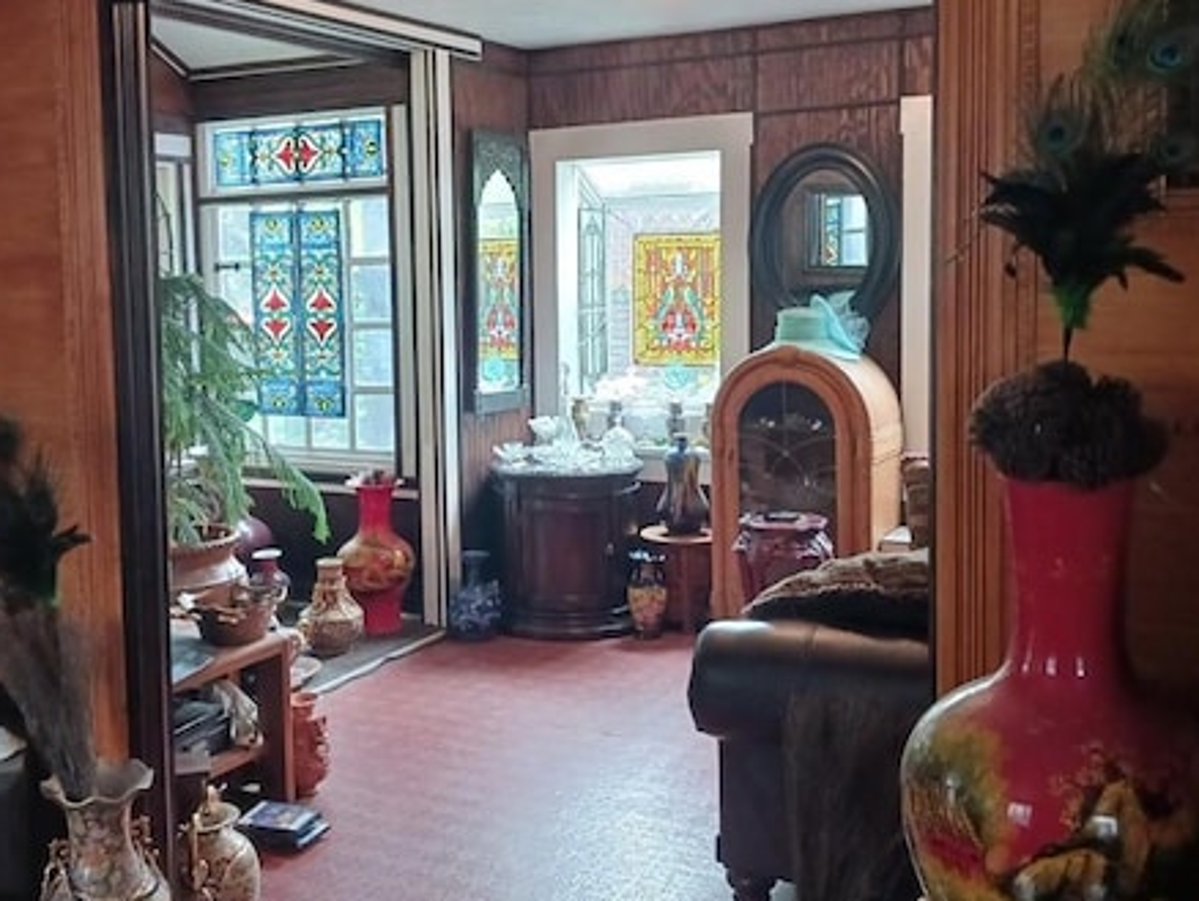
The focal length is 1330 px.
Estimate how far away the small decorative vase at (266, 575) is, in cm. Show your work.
Edges: (258, 549), (277, 612)
Physical size ≈ 18.8 cm
Apparent size = sqrt((277 - 258)^2 + (612 - 549)^2) = 66 px
Distance = focal length * physical size / apparent size = 1330 * 18.8 / 66 = 378.8 cm
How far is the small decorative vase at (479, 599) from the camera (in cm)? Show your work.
Edges: (475, 549), (475, 638)
Physical size ≈ 36.9 cm
Apparent size = 638 - 549 = 89 px
Distance = focal length * physical size / apparent size = 1330 * 36.9 / 89 = 551.4 cm
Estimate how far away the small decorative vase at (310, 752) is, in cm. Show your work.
Edges: (308, 692), (311, 799)
Physical size ≈ 30.7 cm
Apparent size = sqrt((311 - 308)^2 + (799 - 692)^2) = 107 px
Distance = focal length * physical size / apparent size = 1330 * 30.7 / 107 = 381.6 cm
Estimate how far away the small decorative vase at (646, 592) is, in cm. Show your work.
Edges: (646, 549), (646, 637)
Physical size ≈ 36.0 cm
Apparent size = 637 - 549 = 88 px
Distance = focal length * physical size / apparent size = 1330 * 36.0 / 88 = 544.1 cm
